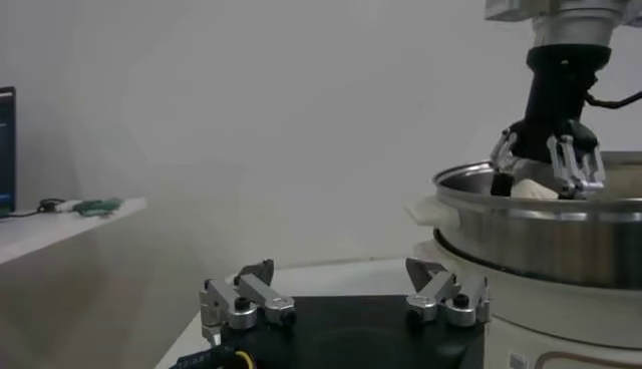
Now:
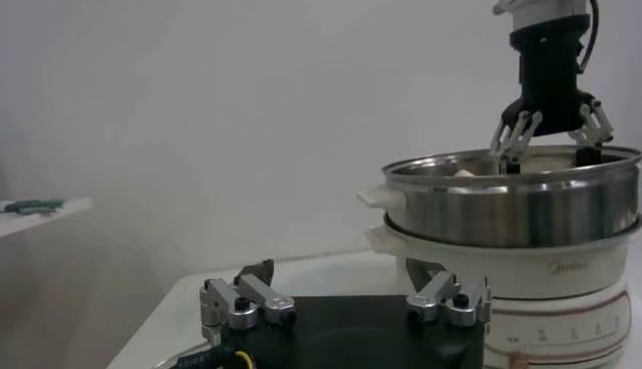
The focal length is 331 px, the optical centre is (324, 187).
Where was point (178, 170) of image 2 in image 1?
[224, 171]
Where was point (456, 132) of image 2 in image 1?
hidden
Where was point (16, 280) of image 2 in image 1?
[85, 269]
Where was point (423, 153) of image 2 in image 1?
[482, 159]
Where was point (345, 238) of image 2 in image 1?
[391, 242]
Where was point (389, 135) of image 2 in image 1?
[441, 135]
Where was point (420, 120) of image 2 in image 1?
[477, 118]
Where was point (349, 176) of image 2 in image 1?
[396, 179]
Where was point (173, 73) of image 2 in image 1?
[219, 75]
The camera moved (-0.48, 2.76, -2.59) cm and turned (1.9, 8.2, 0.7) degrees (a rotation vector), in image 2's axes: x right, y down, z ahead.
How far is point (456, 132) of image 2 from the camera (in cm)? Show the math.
Same point in image 1: hidden, so can't triangulate
Depth ~ 75.6 cm
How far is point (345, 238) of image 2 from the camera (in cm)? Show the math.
Same point in image 1: (391, 242)
Lens distortion: small
Without the rotation = (391, 242) rotated by (-1.9, -8.2, -0.7) degrees = (344, 252)
Shift in y = 252 - 238 = 14 px
Pixels from centre = 252 - 187 = 65 px
Depth = (focal length * move down - pixels from centre * move ahead) / shift = (331 * 2.76 - 65 * (-2.59)) / 14 = (913.56 - (-168.35)) / 14 = 1081.91 / 14 = 77.3 cm
